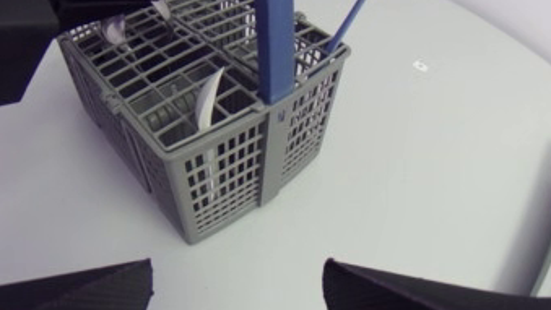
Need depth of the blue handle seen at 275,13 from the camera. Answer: 16.2 centimeters.
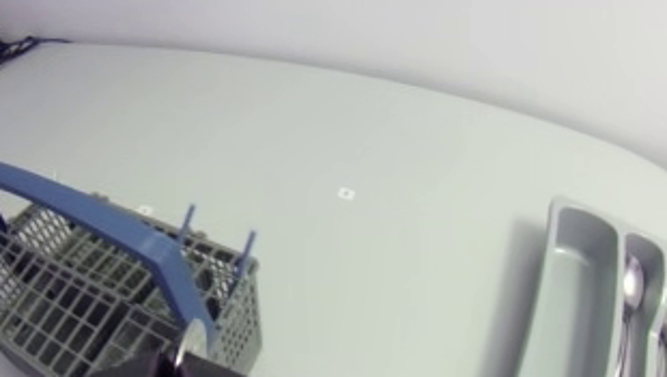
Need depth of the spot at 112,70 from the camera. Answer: 80.0 centimeters.
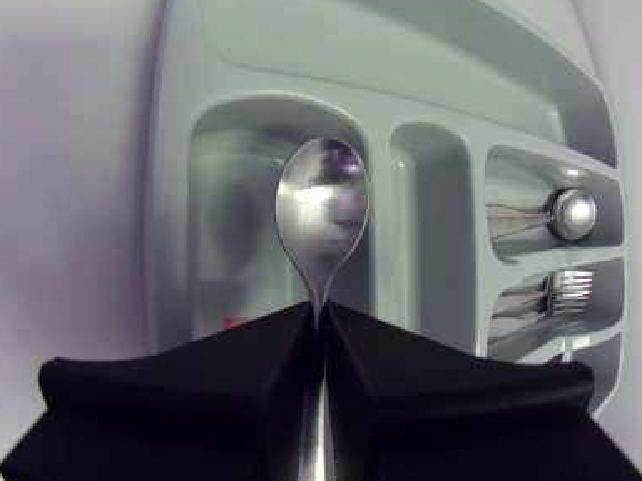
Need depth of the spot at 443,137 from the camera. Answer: 14.4 centimeters.
